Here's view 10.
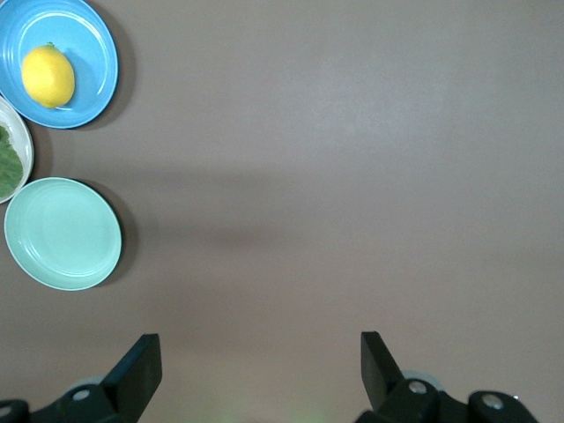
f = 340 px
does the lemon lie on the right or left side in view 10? left
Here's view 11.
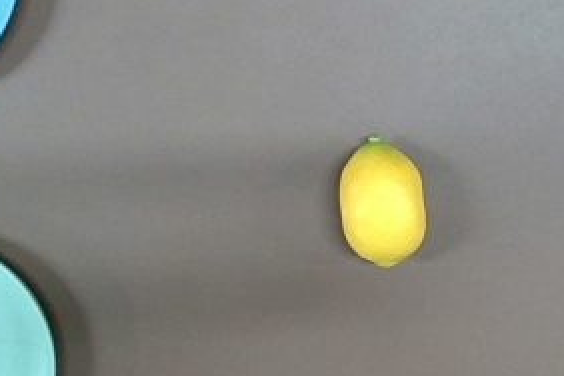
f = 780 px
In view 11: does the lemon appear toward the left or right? right
